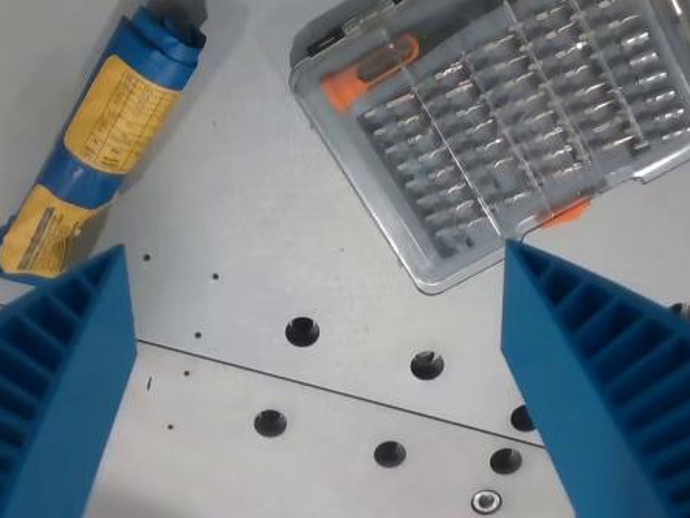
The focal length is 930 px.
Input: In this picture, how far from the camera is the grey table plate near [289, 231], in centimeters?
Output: 47.4
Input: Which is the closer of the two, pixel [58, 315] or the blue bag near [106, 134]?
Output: pixel [58, 315]
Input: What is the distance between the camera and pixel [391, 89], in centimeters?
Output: 42.4
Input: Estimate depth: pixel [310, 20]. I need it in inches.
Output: 16.8
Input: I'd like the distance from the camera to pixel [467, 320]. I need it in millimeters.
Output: 500
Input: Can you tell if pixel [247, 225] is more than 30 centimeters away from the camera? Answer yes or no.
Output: yes
